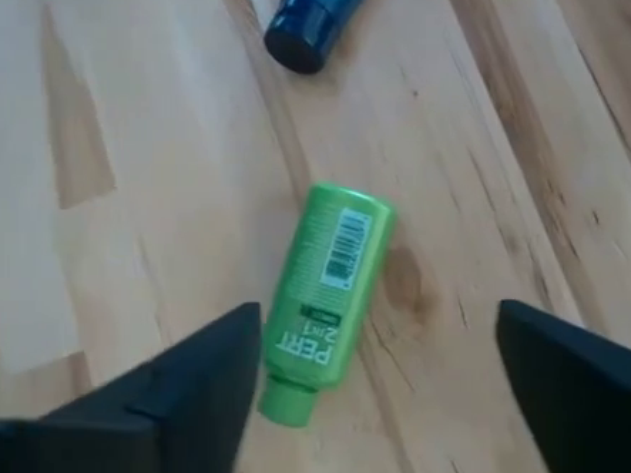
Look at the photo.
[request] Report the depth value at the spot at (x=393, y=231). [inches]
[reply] 8.1 in
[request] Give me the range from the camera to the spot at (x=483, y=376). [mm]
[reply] 191 mm
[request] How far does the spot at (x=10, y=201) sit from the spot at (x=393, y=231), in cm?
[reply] 19.3 cm
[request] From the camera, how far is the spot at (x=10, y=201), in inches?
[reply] 9.5 in
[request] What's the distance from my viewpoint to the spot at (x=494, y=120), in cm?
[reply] 20.2 cm
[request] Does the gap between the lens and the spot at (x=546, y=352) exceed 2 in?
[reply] yes
